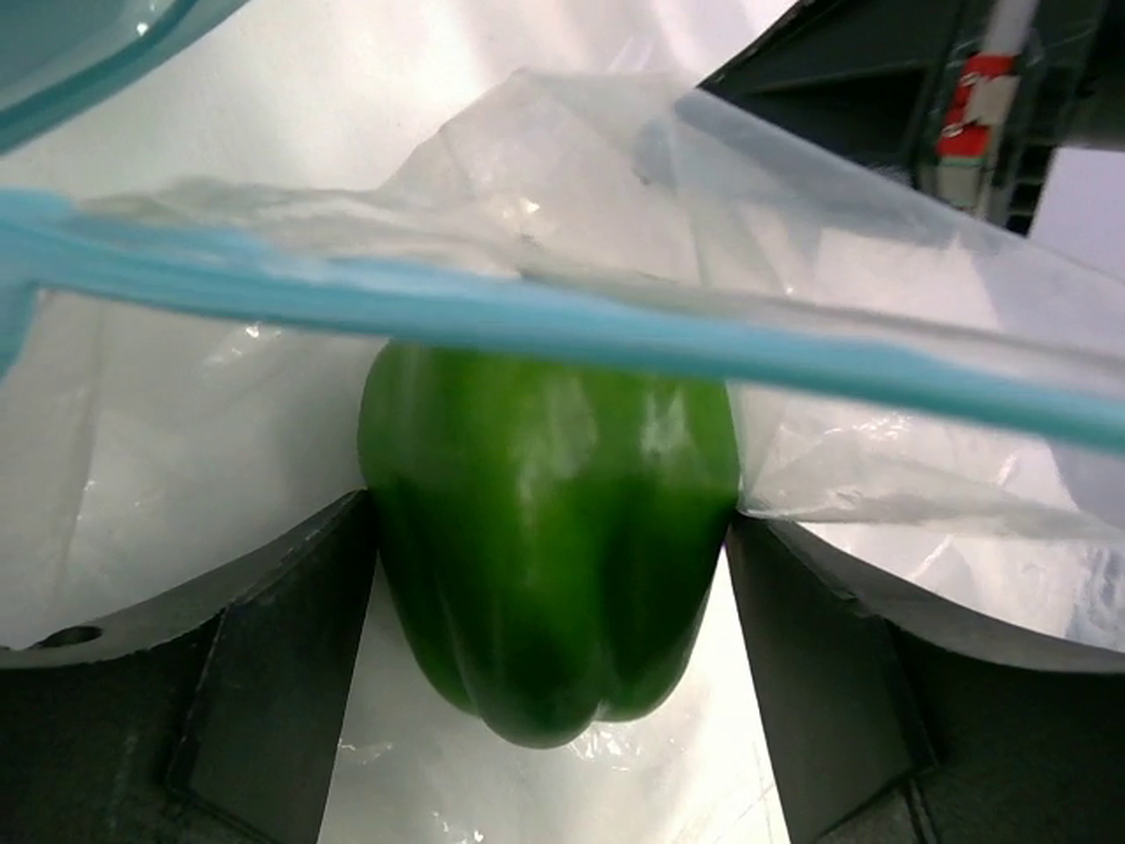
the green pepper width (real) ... 0.065 metres
